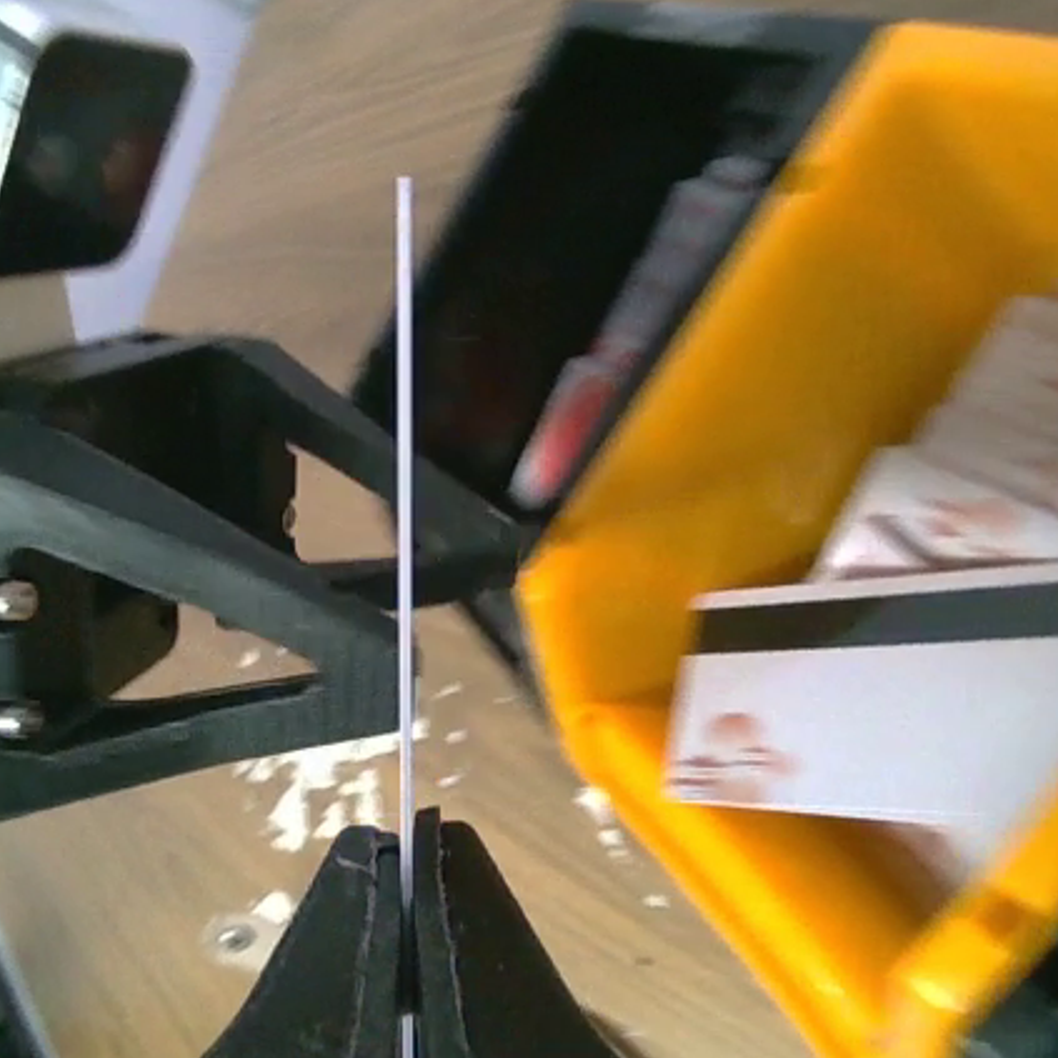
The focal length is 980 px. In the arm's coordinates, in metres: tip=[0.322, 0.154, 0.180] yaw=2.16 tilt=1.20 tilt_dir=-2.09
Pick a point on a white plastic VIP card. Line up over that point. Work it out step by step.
White plastic VIP card: at (936, 699)
Spot straight below the gripper: (1028, 978)
Error right in the image ≈ 0.004 m
Error up in the image ≈ 0.050 m
Image right, in the arm's axes = (cos(yaw), sin(yaw)) = (cos(2.16), sin(2.16)) = (-0.556, 0.831)
Image up, in the arm's axes = (-sin(yaw), cos(yaw)) = (-0.831, -0.556)
Move = error right × image right + error up × image up = 0.004 × (-0.556, 0.831) + 0.050 × (-0.831, -0.556) = (-0.044, -0.024) m
New position = tip + move = (0.322, 0.154) + (-0.044, -0.024) = (0.278, 0.130) m
Distance to move = √((-0.044)² + (-0.024)²) = 0.050 m
Lined up already (within 0.02 m)? 0.050 ≥ 0.02, so no
